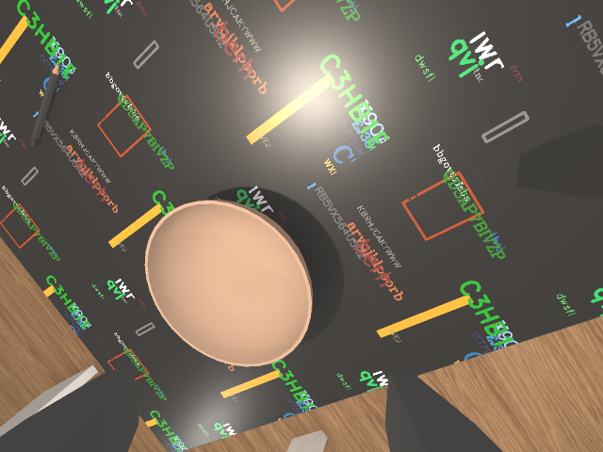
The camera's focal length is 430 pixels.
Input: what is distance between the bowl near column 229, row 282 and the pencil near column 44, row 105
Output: 26.1 centimetres
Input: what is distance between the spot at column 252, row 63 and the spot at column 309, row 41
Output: 5.2 centimetres
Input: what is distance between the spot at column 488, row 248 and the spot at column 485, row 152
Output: 7.9 centimetres
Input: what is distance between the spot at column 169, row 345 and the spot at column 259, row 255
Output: 18.7 centimetres
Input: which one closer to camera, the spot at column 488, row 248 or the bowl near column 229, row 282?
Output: the spot at column 488, row 248
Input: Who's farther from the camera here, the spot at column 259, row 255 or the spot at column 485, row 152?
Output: the spot at column 259, row 255
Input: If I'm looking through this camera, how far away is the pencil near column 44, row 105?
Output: 43.7 centimetres
